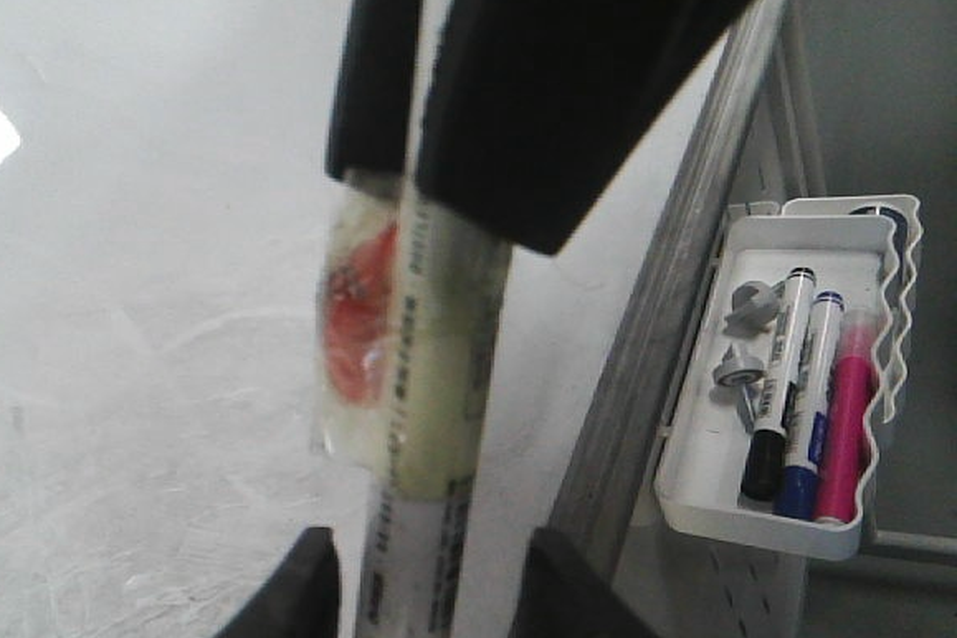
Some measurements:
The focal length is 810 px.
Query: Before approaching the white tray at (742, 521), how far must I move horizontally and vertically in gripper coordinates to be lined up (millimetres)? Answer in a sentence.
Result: It's 143 mm right and 126 mm down in the gripper's frame.
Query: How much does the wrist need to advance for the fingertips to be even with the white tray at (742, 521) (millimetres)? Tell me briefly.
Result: About 216 mm.
